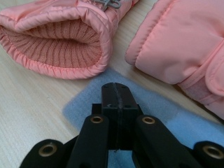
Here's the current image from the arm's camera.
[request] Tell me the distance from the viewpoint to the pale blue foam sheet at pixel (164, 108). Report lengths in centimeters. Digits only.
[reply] 9.8
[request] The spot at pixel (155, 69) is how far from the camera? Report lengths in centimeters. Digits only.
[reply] 11.0
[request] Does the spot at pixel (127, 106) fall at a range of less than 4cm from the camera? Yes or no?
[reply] no
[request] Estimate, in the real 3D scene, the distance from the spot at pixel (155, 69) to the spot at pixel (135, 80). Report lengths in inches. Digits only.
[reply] 1.1
